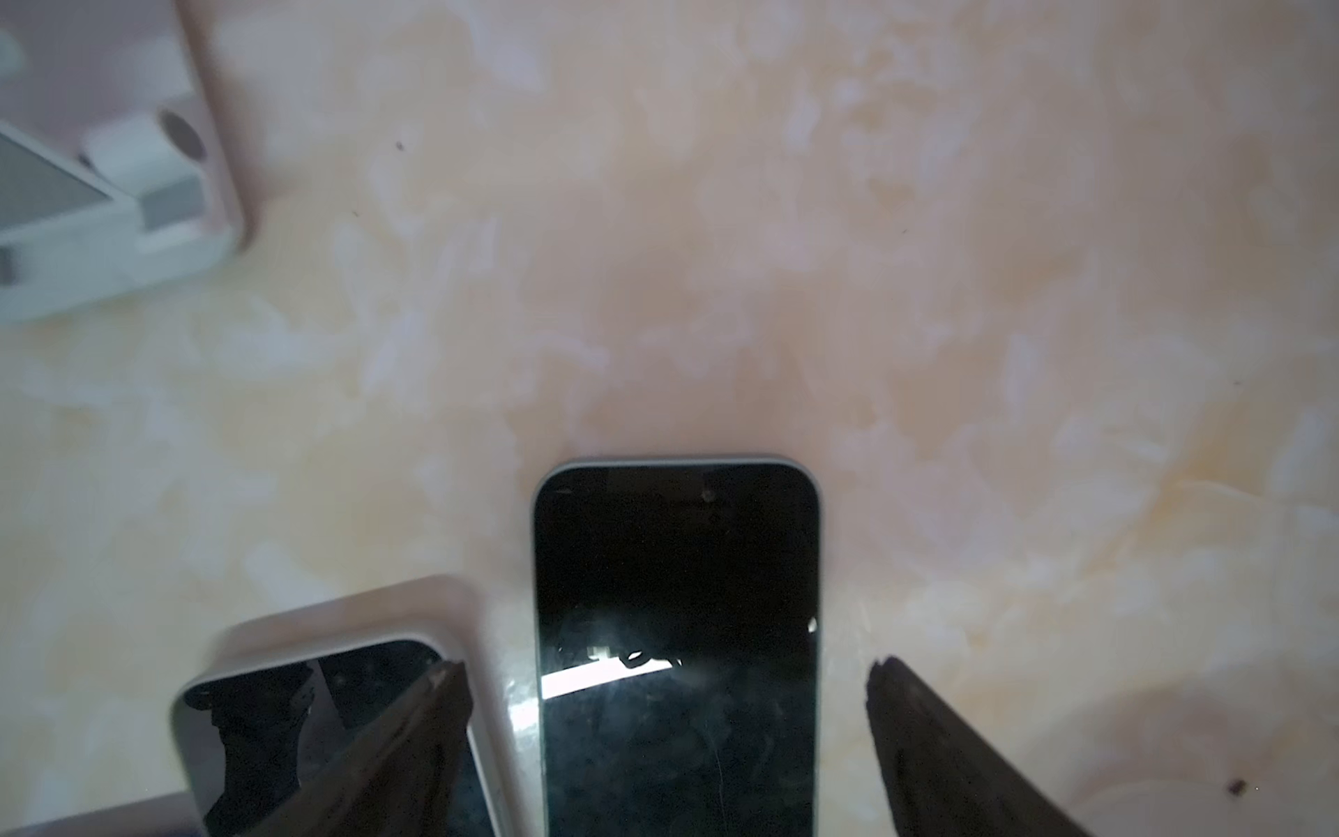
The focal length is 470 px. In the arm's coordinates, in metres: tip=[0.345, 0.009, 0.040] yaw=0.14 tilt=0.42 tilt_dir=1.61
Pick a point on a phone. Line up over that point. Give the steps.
Phone: at (676, 550)
Spot straight below the gripper: (662, 623)
Error right in the image ≈ 0.003 m
Error up in the image ≈ 0.019 m
Image right, in the arm's axes = (cos(yaw), sin(yaw)) = (cos(0.14), sin(0.14)) = (0.990, 0.140)
Image up, in the arm's axes = (-sin(yaw), cos(yaw)) = (-0.140, 0.990)
Move = error right · image right + error up · image up = 0.003 · (0.990, 0.140) + 0.019 · (-0.140, 0.990) = (0.000, 0.019) m
Target = tip + move = (0.345, 0.009) + (0.000, 0.019) = (0.345, 0.028) m
Distance to move = √(0.000² + 0.019²) = 0.019 m
Lined up before the move (within 0.02 m)? 0.019 < 0.02, so yes
